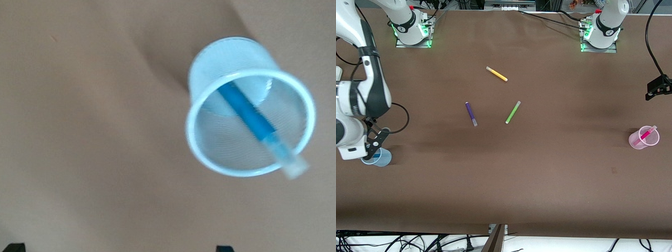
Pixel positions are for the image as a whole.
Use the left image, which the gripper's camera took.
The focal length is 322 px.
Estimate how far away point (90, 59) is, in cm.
31.2
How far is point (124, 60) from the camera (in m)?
0.31
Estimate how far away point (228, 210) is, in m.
0.40
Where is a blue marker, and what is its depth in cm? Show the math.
Position in the image: (251, 122)
Edges: (254, 136), (270, 122)
Size in pixels = sqrt((270 - 254)^2 + (136 - 122)^2) = 21 px
Real size: about 1.5 cm
Depth = focal length * real size / size in pixels = 322 * 1.5 / 21 = 23.0 cm
